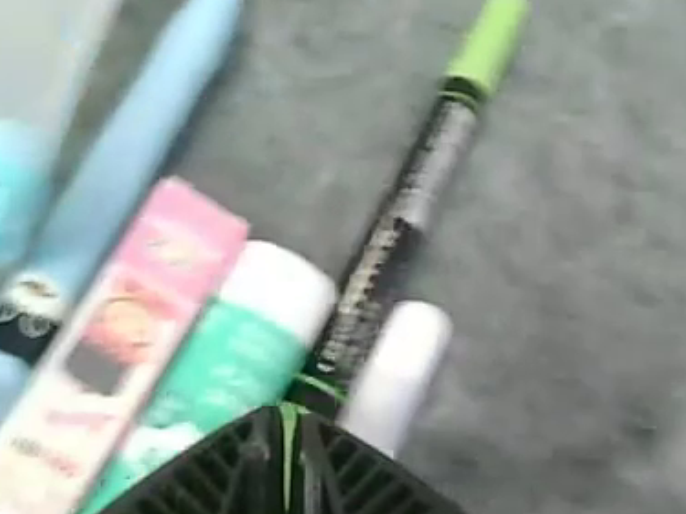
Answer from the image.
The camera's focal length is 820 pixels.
> What's the camera's distance to the white tube at (379, 385) (centimetres)?
15.1 cm
> I need to know: is the point at (333, 350) over 6 cm from the camera?
yes
> Give the depth of the pink box at (107, 377) relative to the camera. (Unit: centimetres)
13.0 cm
> Compute the depth difference, the point at (161, 35) minus the point at (96, 450). (Unit: centimetres)
3.2 cm
> Camera-wise, the point at (11, 315) or the green-capped pen at (416, 176), which is closer?
the point at (11, 315)
> Does the camera see the long blue pen at (117, 139) from a shorter distance than the point at (525, 77)?
yes
> Tell me the distance from the viewpoint to the point at (593, 57). (Unit: centimetres)
19.2 cm
> Is the point at (483, 255) at less than 30 cm from the camera?
yes
